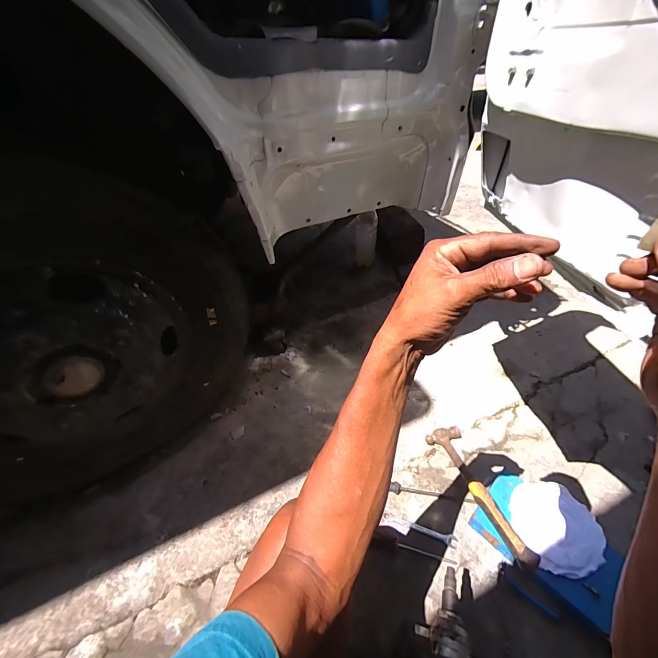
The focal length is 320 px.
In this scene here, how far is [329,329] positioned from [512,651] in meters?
0.887

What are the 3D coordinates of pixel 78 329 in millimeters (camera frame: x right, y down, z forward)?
(-413, 1, 525)

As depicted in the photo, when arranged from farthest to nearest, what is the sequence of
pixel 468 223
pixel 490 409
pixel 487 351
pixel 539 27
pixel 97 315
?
pixel 468 223 > pixel 487 351 > pixel 490 409 > pixel 97 315 > pixel 539 27

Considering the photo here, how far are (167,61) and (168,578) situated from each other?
84.9 cm

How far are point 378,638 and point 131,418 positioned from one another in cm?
63.8

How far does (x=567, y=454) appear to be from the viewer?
0.805 m

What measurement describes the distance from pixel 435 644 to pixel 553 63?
2.312 feet

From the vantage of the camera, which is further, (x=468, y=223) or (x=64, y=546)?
(x=468, y=223)

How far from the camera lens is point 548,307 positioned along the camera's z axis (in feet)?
4.004

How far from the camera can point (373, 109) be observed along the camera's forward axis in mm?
569

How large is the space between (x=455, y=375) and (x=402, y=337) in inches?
32.43

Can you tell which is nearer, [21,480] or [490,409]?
[21,480]

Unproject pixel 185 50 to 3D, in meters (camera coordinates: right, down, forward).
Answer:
(-0.177, -0.343, 0.393)

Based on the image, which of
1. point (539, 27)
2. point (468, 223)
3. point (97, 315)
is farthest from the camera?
point (468, 223)

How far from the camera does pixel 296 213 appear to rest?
2.233ft

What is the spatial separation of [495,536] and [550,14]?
0.835 metres

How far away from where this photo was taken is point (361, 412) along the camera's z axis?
0.978ft

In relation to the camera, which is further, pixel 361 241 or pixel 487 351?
pixel 361 241

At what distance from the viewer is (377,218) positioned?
1.257 m

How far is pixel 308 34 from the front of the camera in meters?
0.472

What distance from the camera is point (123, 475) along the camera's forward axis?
76.4 centimetres

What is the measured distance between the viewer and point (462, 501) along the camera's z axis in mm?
731

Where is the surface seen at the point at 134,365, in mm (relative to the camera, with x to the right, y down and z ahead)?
(-379, 71, 620)
